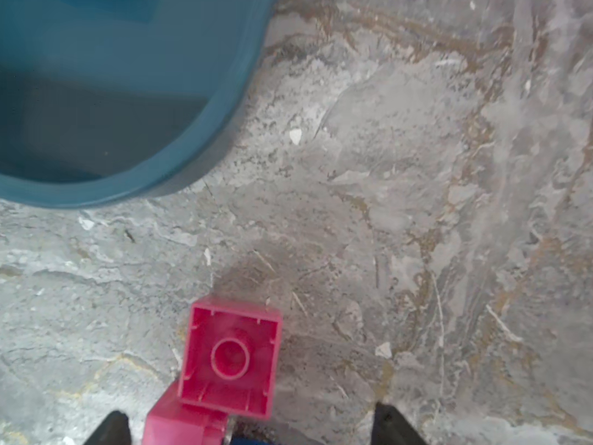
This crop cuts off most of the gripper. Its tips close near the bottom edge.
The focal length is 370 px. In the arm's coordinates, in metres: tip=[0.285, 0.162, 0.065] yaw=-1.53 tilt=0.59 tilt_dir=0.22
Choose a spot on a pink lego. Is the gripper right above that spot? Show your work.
Pink lego: pixel (236, 332)
Going straight down, the gripper lands at: (252, 388)
Error right in the image ≈ -0.005 m
Error up in the image ≈ 0.018 m
Image right, in the arm's axes = (cos(yaw), sin(yaw)) = (cos(-1.53), sin(-1.53)) = (0.041, -0.999)
Image up, in the arm's axes = (-sin(yaw), cos(yaw)) = (0.999, 0.041)
Move = error right × image right + error up × image up = -0.005 × (0.041, -0.999) + 0.018 × (0.999, 0.041) = (0.018, 0.006) m
Goal = tip + move = (0.285, 0.162) + (0.018, 0.006) = (0.303, 0.168) m
Distance to move = √(0.018² + 0.006²) = 0.019 m
Lined up (within 0.02 m)? 0.019 < 0.02, so yes
